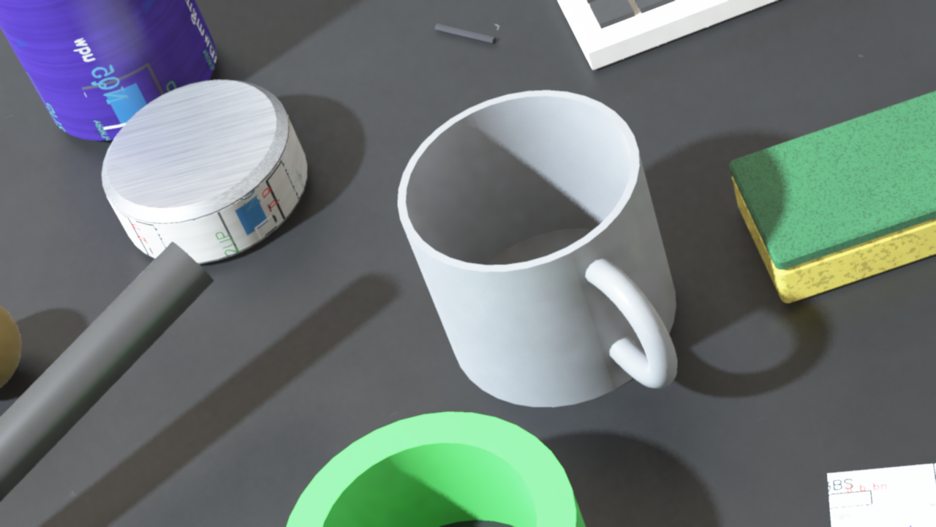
The can at (x=205, y=170) is how far from the camera? 0.801 m.
1.8 m — is the mug at (x=531, y=208) closer than that to the camera? Yes.
Compute the norm of the vector from the mug at (x=531, y=208) to the can at (x=205, y=170). 0.143 m.
How far off is the point at (x=190, y=288) from the point at (x=520, y=207)? 0.137 m.
For this image, determine the depth of the point at (x=863, y=45). 0.803 m.
i need the depth for the point at (x=188, y=93) 0.838 m.
The point at (x=211, y=42) and the point at (x=190, y=288): which is further from the camera? The point at (x=211, y=42).
What is the true 3D distance from the point at (x=799, y=153) to the point at (x=97, y=290)? 0.306 m.
